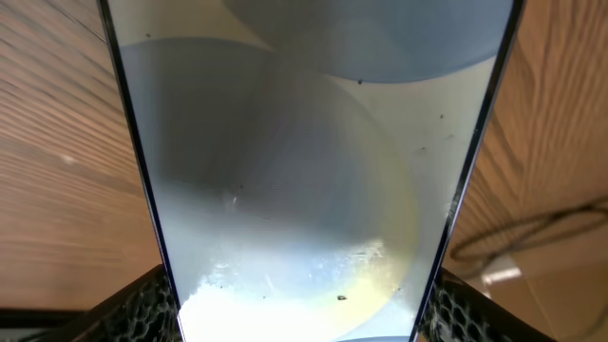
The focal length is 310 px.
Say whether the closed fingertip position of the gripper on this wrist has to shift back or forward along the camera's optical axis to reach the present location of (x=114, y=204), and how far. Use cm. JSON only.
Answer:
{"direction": "forward", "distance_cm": 8.0}

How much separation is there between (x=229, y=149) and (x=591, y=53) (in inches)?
6.20

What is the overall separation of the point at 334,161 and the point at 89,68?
8.8 cm

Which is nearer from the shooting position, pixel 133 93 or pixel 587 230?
pixel 133 93

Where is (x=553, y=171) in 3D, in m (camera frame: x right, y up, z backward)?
(0.187, 0.000, -0.230)

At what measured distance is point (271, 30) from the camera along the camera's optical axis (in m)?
0.06

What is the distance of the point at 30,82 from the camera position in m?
0.10

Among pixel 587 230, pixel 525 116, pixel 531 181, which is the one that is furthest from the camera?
pixel 587 230

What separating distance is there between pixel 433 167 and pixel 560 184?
26.2 centimetres

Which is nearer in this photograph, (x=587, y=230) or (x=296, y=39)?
(x=296, y=39)

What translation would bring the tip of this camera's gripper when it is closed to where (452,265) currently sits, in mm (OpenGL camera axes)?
(234, -115, -389)

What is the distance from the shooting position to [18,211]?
16.5 cm

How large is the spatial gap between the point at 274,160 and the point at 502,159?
0.612ft

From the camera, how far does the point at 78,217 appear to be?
0.590 feet

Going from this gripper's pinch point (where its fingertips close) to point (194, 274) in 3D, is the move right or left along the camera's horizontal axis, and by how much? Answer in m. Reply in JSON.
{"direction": "left", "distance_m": 0.029}

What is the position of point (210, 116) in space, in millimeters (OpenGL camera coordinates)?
(-21, 12, -67)

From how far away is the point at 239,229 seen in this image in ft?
0.26

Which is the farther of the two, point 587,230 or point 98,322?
point 587,230

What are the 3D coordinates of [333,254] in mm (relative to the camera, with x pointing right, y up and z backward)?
(8, -22, -81)

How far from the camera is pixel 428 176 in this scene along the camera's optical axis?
2.87 inches

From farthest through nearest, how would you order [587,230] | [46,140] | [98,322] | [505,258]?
1. [505,258]
2. [587,230]
3. [46,140]
4. [98,322]

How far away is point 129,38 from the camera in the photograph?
60mm

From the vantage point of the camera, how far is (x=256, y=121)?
0.07 metres

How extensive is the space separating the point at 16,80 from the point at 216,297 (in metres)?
0.10

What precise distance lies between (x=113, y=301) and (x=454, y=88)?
0.288 feet

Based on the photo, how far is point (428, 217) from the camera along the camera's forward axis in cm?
7.7

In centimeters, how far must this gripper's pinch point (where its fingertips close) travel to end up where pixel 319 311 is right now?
1.0
